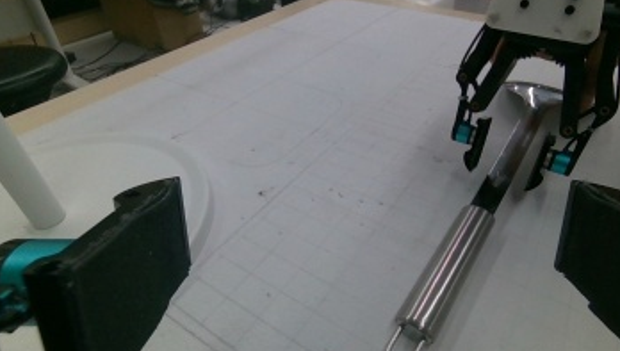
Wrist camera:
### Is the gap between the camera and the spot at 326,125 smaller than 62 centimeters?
Yep

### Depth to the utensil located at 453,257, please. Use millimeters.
226 millimeters

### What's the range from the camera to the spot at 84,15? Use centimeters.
231.0 centimeters

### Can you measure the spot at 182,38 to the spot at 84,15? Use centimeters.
65.7 centimeters

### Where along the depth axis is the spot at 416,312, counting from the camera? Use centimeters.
19.8 centimeters

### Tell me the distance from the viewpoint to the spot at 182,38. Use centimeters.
216.5 centimeters

